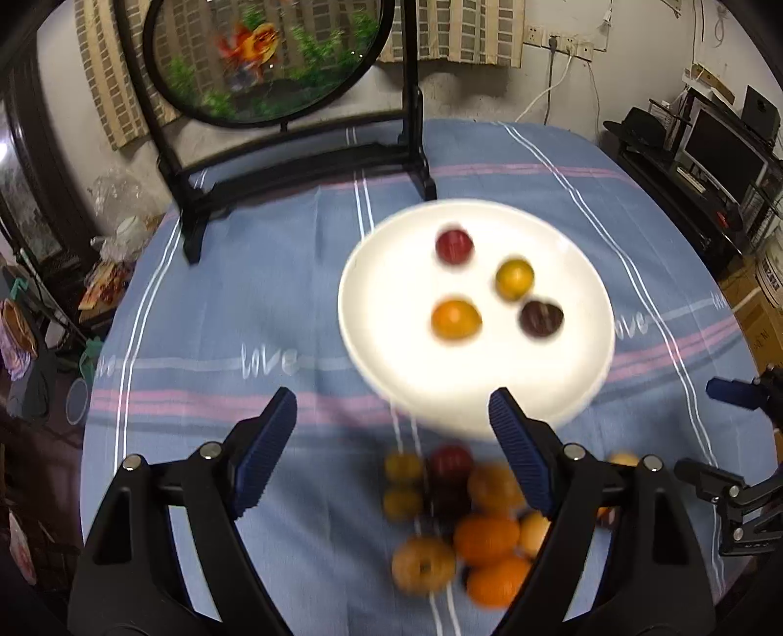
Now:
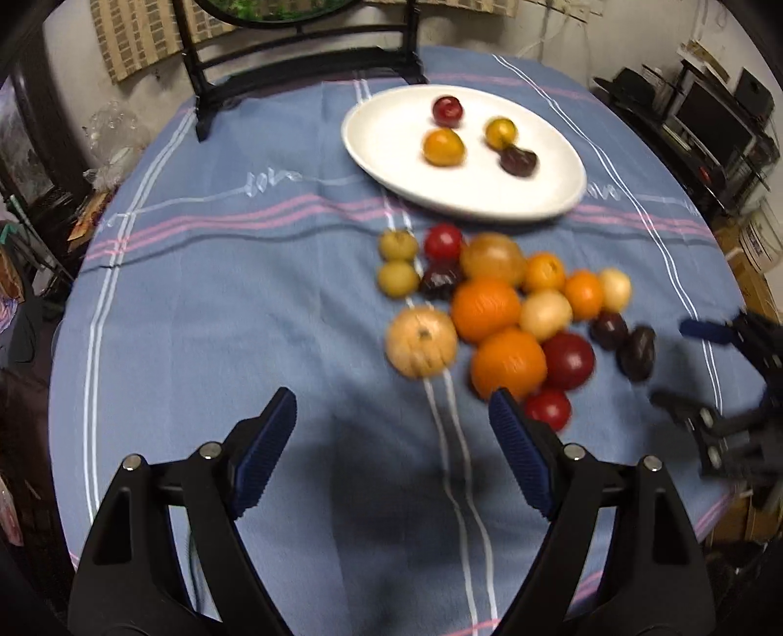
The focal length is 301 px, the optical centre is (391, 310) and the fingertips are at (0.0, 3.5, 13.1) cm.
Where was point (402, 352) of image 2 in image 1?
[405, 580]
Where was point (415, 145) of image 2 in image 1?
[424, 308]
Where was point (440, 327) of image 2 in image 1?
[440, 560]
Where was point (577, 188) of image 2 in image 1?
[607, 352]
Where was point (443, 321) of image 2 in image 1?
[443, 554]
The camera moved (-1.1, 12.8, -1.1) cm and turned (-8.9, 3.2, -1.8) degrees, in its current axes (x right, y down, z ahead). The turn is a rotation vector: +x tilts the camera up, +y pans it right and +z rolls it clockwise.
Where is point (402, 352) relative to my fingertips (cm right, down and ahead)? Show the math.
Match in image 1: (405, 580)
Lens distortion: too large to triangulate
Depth ≈ 17.0 cm
Right of the camera = (x - centre x) × depth / focal length = (402 - 391) × 17.0 / 301 = 0.6 cm
Down from the camera = (y - centre y) × depth / focal length = (352 - 310) × 17.0 / 301 = 2.4 cm
Offset = (right, down, depth) - fingertips = (0.6, 2.4, 17.0) - (0.0, 3.5, 13.1) = (0.6, -1.1, 3.9) cm
Between the fingers? no
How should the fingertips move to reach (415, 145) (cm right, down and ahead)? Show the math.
Match in image 1: (424, 308)
Lens distortion: too large to triangulate
Depth ≈ 28.6 cm
Right of the camera ≈ 2.6 cm
Down from the camera ≈ -17.6 cm
Offset = (right, down, depth) - fingertips = (2.6, -17.6, 28.6) - (0.0, 3.5, 13.1) = (2.6, -21.1, 15.5) cm
Between the fingers? no
